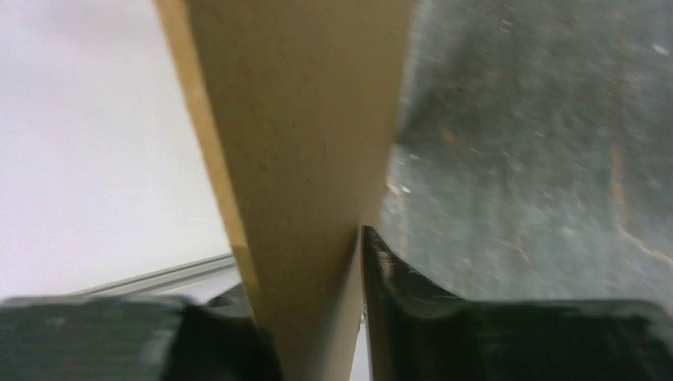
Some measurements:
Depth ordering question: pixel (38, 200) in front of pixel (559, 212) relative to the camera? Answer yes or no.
no

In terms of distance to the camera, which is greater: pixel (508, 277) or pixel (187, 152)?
pixel (187, 152)

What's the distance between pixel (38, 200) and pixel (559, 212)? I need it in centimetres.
68.2

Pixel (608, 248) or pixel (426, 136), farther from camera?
pixel (426, 136)

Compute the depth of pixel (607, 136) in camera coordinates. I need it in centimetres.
30.4

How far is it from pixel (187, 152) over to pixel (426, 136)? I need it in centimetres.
42.3

